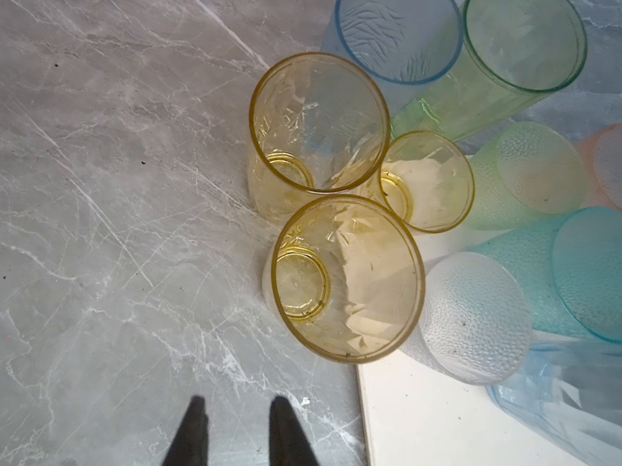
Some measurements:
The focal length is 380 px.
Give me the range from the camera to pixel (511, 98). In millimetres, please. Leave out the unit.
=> 267
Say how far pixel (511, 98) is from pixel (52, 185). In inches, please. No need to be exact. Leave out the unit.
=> 14
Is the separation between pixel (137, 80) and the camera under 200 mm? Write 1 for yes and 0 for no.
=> 0
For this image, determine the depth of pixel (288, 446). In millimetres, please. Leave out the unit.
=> 79
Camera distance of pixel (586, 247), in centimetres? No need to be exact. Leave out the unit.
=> 28
